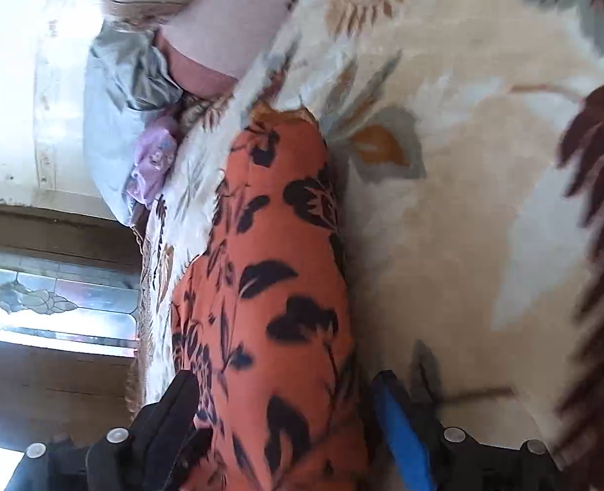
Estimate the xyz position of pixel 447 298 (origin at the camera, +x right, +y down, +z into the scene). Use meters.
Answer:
(0.064, 0.022, 0.122)

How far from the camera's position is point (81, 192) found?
1.06m

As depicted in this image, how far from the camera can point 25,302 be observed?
765 millimetres

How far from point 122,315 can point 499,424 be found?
1.21m

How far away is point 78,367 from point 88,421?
0.641ft

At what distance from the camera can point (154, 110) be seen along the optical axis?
545 millimetres

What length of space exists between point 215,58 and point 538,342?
59.1cm

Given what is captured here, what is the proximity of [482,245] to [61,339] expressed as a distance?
3.949 feet

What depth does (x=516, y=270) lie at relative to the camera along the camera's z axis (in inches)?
3.90

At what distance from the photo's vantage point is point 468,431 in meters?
0.09

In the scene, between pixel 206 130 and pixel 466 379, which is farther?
pixel 206 130

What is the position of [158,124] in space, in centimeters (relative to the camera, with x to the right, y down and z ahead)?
(-29.3, -26.5, 55.9)

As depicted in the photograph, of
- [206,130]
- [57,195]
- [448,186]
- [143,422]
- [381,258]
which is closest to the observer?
[143,422]

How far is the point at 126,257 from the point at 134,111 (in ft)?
2.42

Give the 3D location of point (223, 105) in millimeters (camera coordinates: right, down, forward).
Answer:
(-140, -266, 515)

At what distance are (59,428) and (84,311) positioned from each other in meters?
0.46

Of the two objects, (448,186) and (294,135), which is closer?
(448,186)

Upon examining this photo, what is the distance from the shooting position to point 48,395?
669 millimetres

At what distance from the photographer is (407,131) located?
0.16m

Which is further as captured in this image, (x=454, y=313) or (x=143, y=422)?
(x=454, y=313)

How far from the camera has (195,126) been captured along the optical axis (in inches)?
22.53

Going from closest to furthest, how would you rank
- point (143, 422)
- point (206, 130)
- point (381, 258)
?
point (143, 422), point (381, 258), point (206, 130)

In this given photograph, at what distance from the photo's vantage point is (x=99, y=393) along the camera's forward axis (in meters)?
0.79
